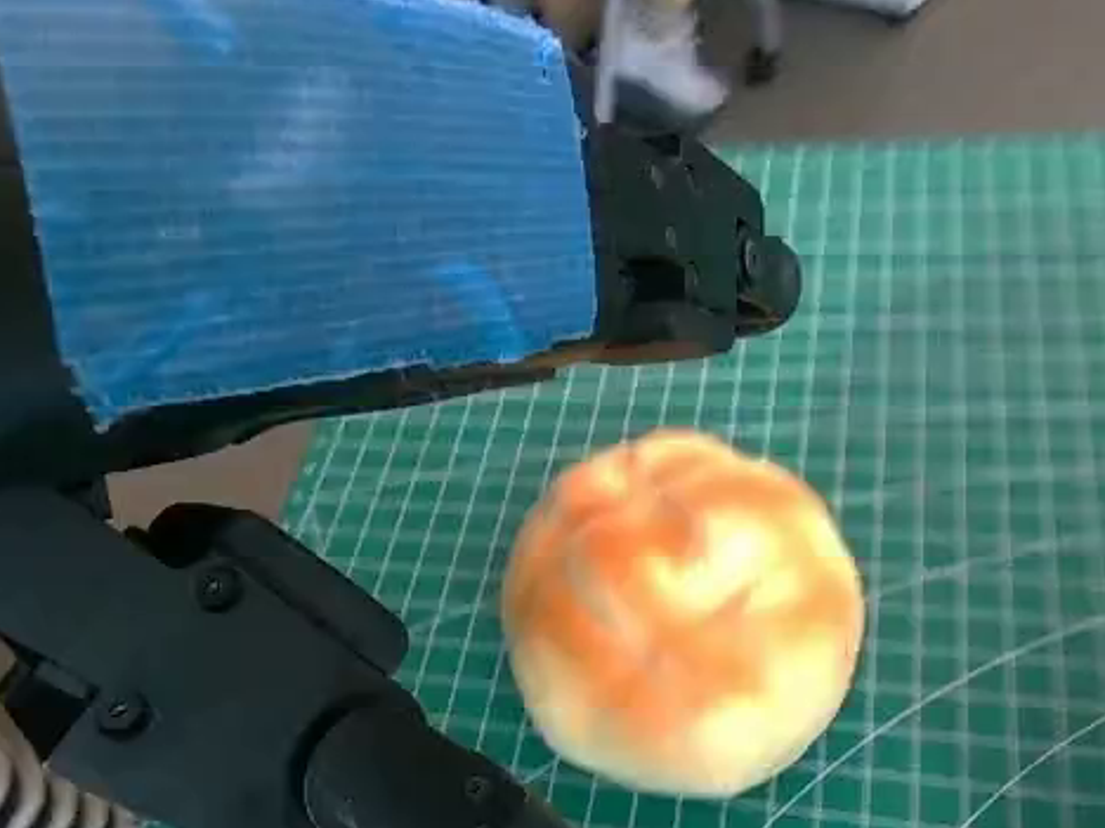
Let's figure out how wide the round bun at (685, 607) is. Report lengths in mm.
Just about 73 millimeters.
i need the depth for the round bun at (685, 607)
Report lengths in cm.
17 centimeters or so.
